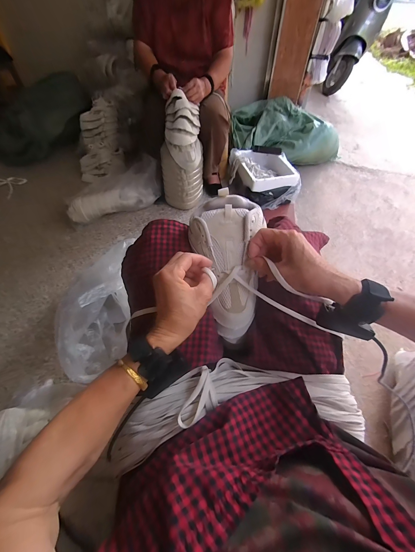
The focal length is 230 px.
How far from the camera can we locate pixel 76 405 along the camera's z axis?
0.243 m

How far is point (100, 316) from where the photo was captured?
0.738 m

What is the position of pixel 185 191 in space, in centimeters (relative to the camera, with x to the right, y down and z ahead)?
(-10.8, -42.1, 114.5)

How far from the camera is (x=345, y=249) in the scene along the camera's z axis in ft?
3.752

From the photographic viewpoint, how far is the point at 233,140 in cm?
139.4

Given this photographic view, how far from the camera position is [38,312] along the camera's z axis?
2.816 ft

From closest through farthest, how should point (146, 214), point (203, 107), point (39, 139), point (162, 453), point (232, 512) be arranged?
point (232, 512) < point (162, 453) < point (203, 107) < point (146, 214) < point (39, 139)

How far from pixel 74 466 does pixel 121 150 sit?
5.228ft

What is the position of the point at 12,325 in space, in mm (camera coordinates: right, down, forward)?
(-691, 176, 816)

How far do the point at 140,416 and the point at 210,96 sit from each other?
1213 millimetres

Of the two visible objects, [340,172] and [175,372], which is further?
[340,172]

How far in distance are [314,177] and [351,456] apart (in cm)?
162.0

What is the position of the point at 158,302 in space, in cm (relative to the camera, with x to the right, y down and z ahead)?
(-6.5, 3.6, 30.8)

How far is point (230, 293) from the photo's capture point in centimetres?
36.8

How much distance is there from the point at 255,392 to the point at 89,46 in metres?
1.873

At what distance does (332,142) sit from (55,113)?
1.702 metres

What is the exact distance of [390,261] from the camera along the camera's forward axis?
1.132 meters

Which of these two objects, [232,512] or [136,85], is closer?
[232,512]

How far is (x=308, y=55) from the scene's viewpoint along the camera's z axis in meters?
1.486

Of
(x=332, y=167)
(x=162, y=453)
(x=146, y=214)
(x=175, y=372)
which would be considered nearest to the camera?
(x=162, y=453)

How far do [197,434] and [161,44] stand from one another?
1.368m

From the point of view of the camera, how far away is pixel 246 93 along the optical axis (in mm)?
1642

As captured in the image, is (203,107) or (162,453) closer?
(162,453)
